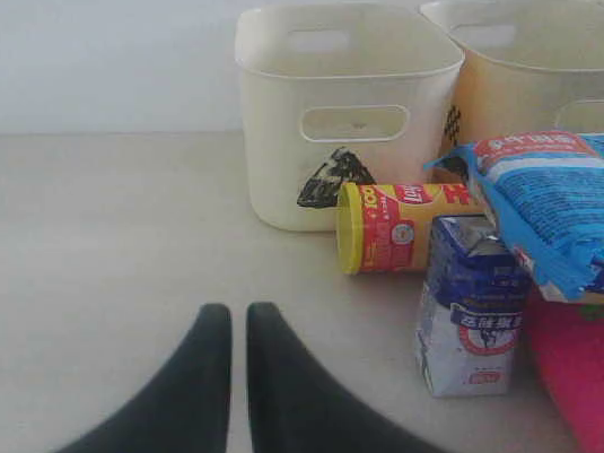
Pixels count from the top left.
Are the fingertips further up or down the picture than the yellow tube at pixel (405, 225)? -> down
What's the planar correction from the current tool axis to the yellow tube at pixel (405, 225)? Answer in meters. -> right by 0.117, then down by 0.077
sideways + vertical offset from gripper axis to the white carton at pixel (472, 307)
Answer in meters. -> right by 0.125, then down by 0.084
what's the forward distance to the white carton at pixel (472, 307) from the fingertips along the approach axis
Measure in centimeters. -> 16.8
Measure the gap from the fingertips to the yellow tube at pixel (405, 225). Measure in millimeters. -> 307
